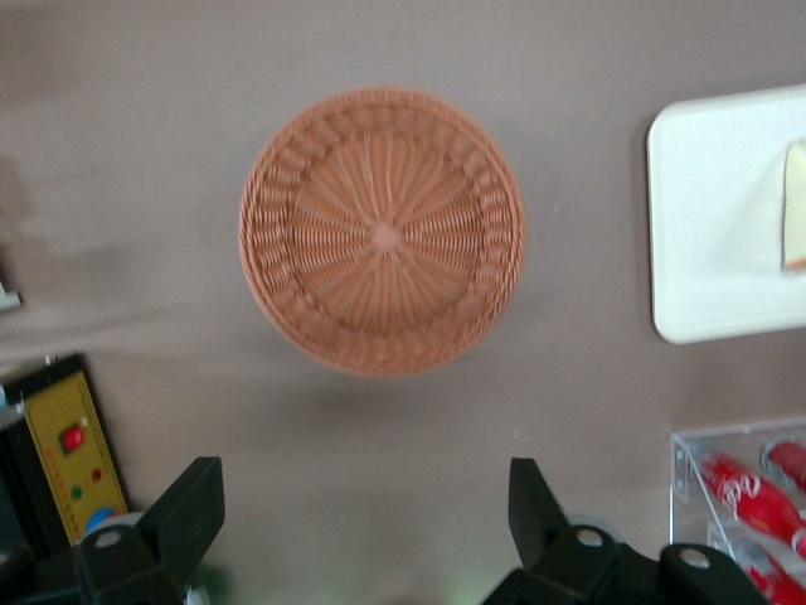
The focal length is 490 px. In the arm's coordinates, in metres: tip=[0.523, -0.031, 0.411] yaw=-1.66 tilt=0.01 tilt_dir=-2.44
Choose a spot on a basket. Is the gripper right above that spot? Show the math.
Basket: pixel (382, 232)
Going straight down, the gripper lands at: (392, 295)
Gap right in the picture ≈ -0.009 m
Gap up in the picture ≈ 0.071 m
Picture right, in the arm's axes = (cos(yaw), sin(yaw)) = (cos(-1.66), sin(-1.66)) = (-0.089, -0.996)
Picture up, in the arm's axes = (-sin(yaw), cos(yaw)) = (0.996, -0.089)
Move = gap right × picture right + gap up × picture up = -0.009 × (-0.089, -0.996) + 0.071 × (0.996, -0.089) = (0.072, 0.003) m
New position = tip + move = (0.523, -0.031) + (0.072, 0.003) = (0.595, -0.028) m
Length of the move = √(0.072² + 0.003²) = 0.072 m
Lined up (within 0.02 m)? 0.072 ≥ 0.02, so no
